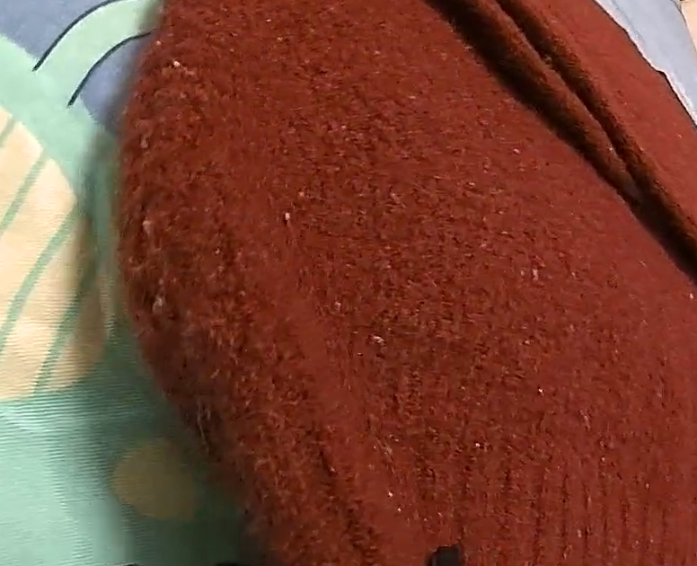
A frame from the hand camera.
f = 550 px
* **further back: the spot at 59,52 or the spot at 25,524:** spot at 59,52
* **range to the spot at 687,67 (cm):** 97.0
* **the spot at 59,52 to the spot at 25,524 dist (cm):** 13.1
